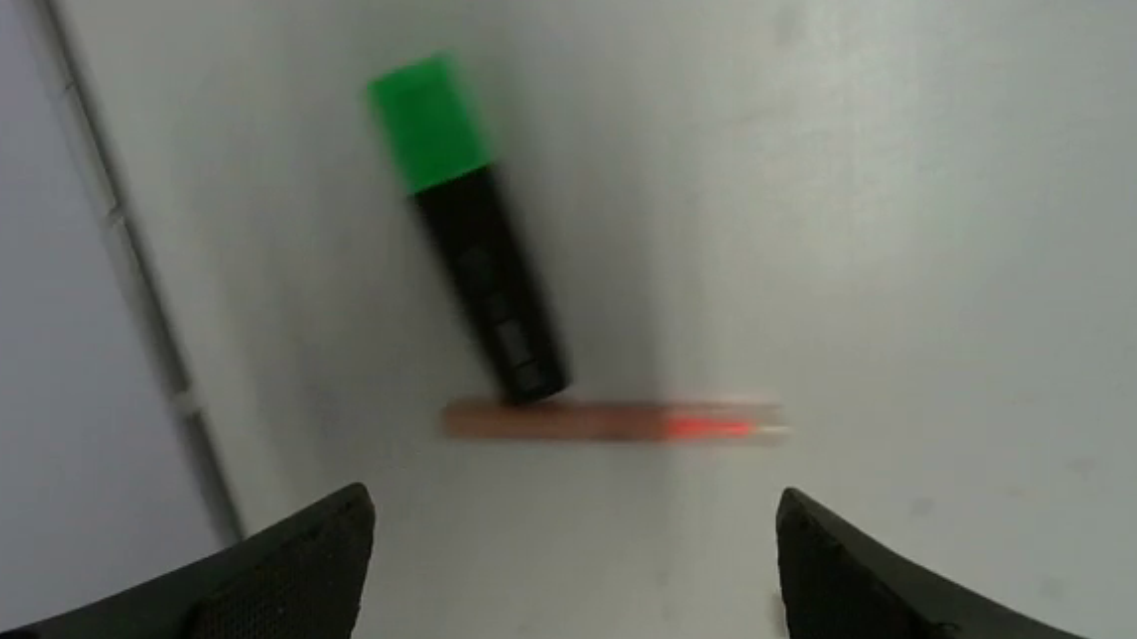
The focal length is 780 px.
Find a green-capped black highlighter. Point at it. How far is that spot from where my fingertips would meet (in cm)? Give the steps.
Where the fingertips would meet: at (572, 505), depth ≈ 14.9 cm
Green-capped black highlighter: at (417, 100), depth ≈ 21.0 cm
Ahead = object depth - fingertip depth = 21.0 - 14.9 = 6.1 cm
Right of the fingertips ≈ -4.5 cm
Down from the fingertips ≈ -10.3 cm
Straight-line distance = sqrt(ahead^2 + right^2 + down^2) = sqrt(6.1^2 + (-4.5)^2 + (-10.3)^2) = 12.8 cm
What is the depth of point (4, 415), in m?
0.277
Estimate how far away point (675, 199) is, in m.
0.228
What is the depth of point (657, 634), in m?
0.291
